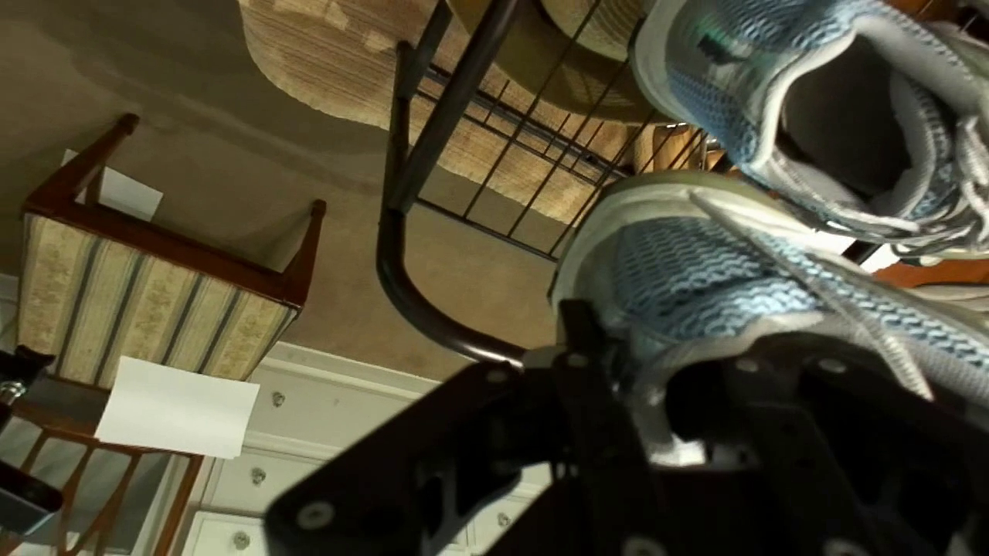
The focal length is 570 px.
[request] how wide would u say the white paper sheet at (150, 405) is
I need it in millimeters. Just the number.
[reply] 173
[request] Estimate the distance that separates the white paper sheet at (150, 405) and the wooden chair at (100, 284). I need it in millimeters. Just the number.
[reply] 294
